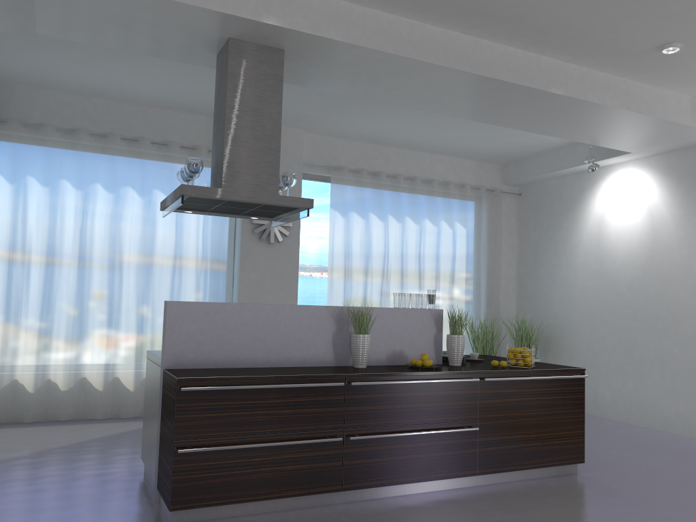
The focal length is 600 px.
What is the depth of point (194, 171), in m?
4.263
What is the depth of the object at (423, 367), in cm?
457.4
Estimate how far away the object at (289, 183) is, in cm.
468.2
